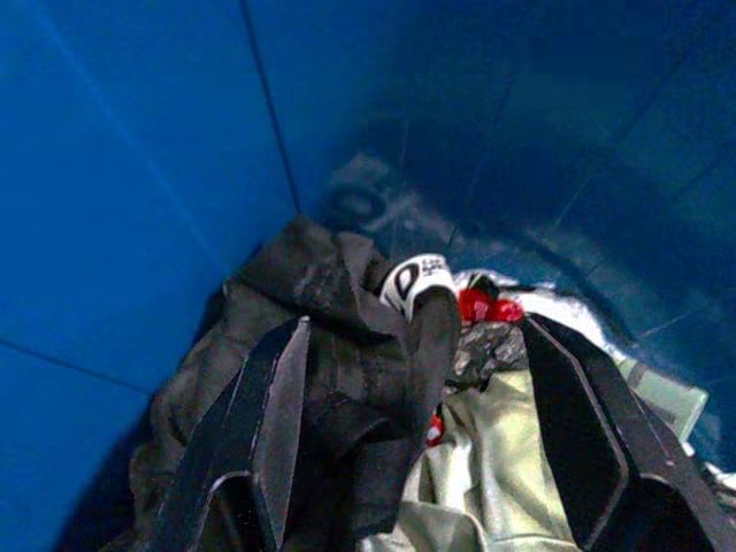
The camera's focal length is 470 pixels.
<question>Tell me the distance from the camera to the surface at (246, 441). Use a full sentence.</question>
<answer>The camera is separated from the surface at (246, 441) by 7.3 cm.</answer>
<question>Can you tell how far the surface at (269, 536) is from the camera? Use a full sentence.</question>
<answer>From where the picture was taken, the surface at (269, 536) is about 7.5 cm away.</answer>
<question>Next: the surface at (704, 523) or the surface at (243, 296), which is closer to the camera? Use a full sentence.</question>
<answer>Between the surface at (704, 523) and the surface at (243, 296), the one closer to the camera is the surface at (704, 523).</answer>
